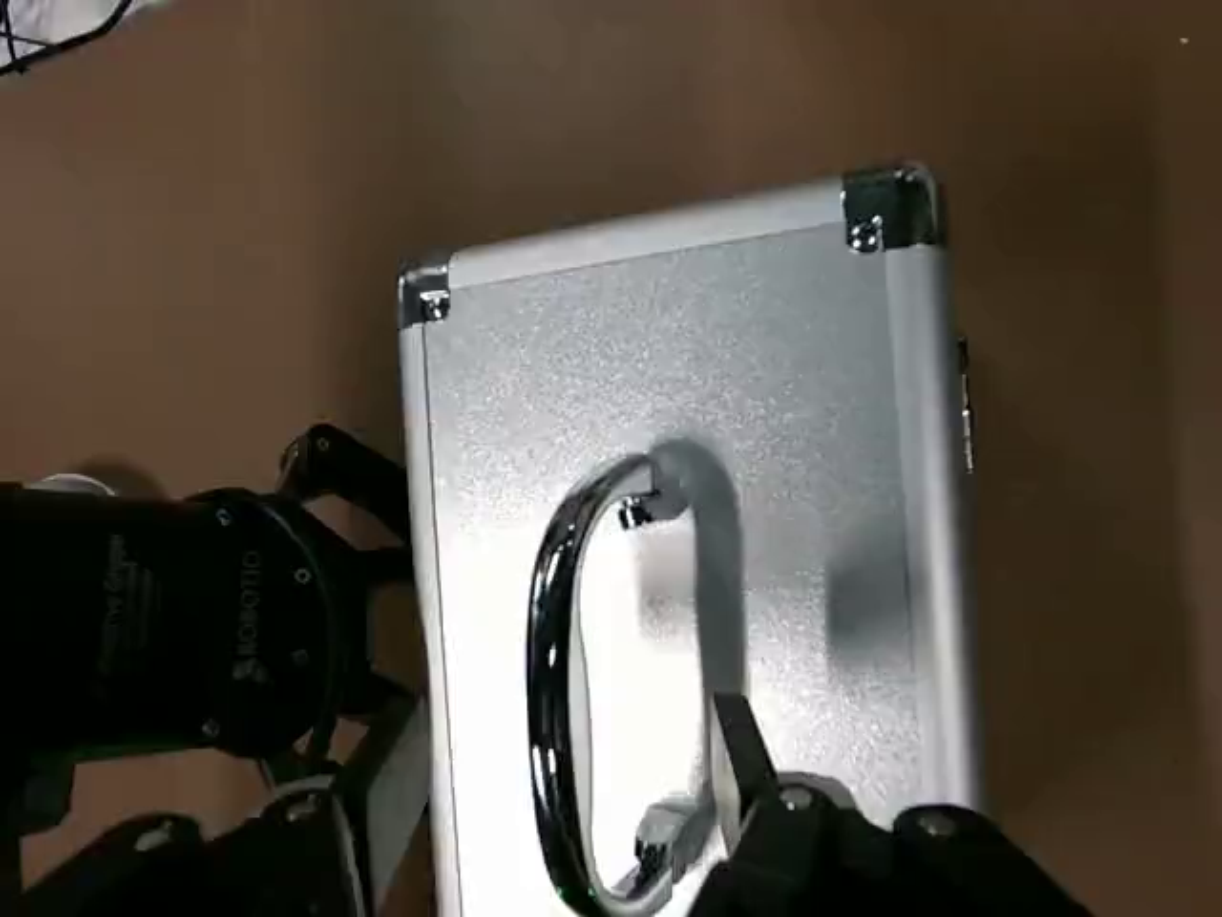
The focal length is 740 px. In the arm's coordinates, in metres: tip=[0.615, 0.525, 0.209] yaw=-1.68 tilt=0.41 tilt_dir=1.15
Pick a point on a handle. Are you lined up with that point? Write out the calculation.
Handle: pixel (631, 486)
Spot straight below the gripper: (572, 720)
Offset right in the image ≈ 0.003 m
Offset up in the image ≈ 0.049 m
Image right, in the arm's axes = (cos(yaw), sin(yaw)) = (cos(-1.68), sin(-1.68)) = (-0.109, -0.994)
Image up, in the arm's axes = (-sin(yaw), cos(yaw)) = (0.994, -0.109)
Move = offset right * image right + offset up * image up = 0.003 * (-0.109, -0.994) + 0.049 * (0.994, -0.109) = (0.048, -0.008) m
New position = tip + move = (0.615, 0.525) + (0.048, -0.008) = (0.663, 0.517) m
Distance to move = sqrt(0.048^2 + (-0.008)^2) = 0.049 m
Lined up (within 0.02 m)? 0.049 >= 0.02, so no
